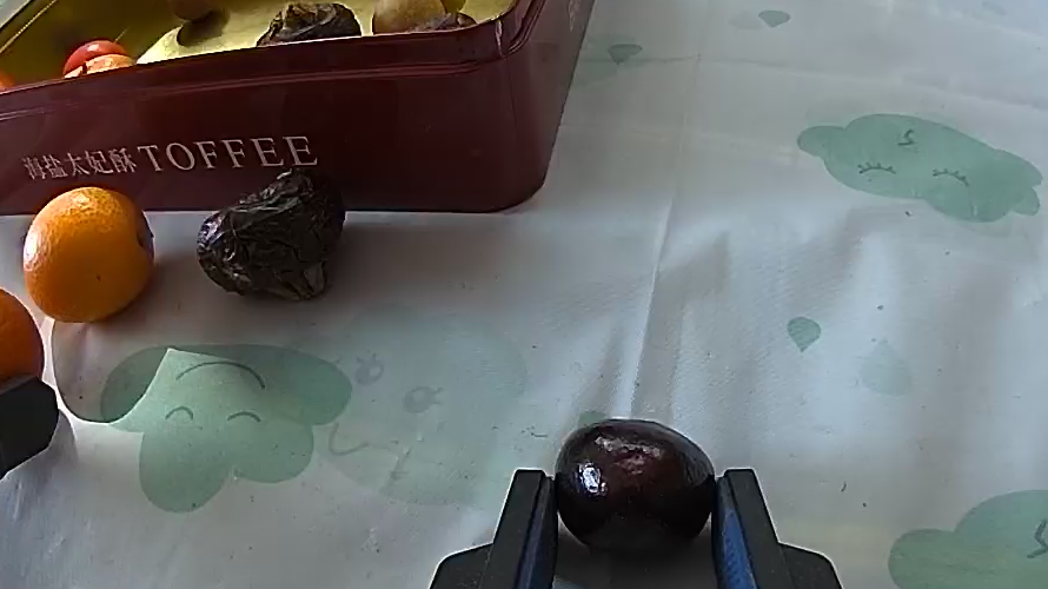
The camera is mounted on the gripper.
Side to side, the width of the small dark glossy fruit at (632,484) is about 26 mm.
